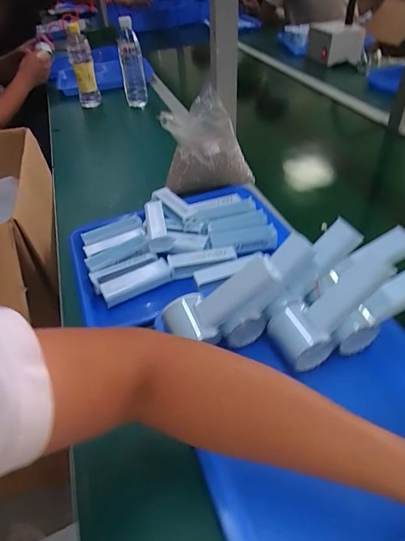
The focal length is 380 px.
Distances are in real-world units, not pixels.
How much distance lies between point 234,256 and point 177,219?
130 millimetres

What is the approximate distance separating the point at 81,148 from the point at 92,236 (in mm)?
703

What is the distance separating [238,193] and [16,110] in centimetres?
128.8

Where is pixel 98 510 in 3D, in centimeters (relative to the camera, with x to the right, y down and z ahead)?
(-10.0, 22.9, 36.6)

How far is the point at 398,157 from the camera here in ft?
3.270

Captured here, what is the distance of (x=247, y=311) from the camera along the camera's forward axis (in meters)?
0.434

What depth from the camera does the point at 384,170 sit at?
103.9 centimetres

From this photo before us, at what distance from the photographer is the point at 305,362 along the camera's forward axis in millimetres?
441

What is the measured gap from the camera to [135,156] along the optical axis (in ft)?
4.490

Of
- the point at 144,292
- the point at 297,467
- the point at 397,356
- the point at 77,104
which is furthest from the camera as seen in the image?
the point at 77,104

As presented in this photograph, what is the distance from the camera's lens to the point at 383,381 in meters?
0.452

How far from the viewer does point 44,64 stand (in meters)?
1.299

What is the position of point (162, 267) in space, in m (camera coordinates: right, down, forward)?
(-0.059, -0.004, 0.561)

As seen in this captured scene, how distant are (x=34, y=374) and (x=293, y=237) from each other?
316 millimetres

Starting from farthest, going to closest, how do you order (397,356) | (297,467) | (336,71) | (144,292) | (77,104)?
1. (336,71)
2. (77,104)
3. (144,292)
4. (397,356)
5. (297,467)

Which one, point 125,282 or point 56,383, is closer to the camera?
point 56,383

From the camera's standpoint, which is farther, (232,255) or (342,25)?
(342,25)

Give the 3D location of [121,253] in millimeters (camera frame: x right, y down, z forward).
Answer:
(-125, -26, 588)

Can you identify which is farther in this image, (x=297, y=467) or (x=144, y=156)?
(x=144, y=156)

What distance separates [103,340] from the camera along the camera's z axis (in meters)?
0.281

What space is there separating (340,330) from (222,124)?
46.5cm

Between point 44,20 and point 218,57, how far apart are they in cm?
188.4

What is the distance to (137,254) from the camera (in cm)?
59.2
